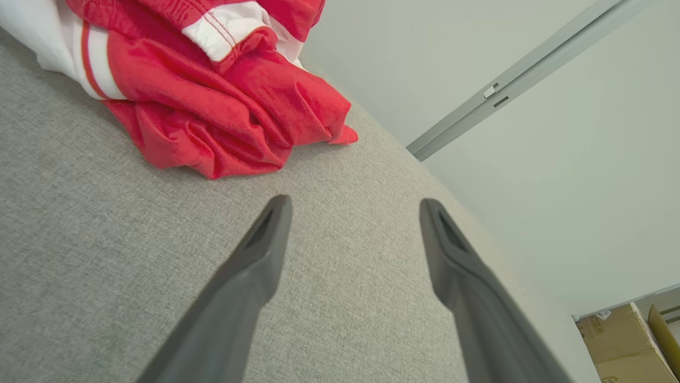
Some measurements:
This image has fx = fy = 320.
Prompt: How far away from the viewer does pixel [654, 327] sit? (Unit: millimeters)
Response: 1128 mm, roughly.

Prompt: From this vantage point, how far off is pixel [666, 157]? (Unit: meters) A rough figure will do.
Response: Around 0.70 m.

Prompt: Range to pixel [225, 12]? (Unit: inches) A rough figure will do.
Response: Looks like 7 in.

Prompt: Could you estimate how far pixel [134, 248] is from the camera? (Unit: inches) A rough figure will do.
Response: Around 6 in.

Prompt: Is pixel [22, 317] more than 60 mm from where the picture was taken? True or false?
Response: true

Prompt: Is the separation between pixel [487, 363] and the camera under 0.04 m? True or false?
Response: false

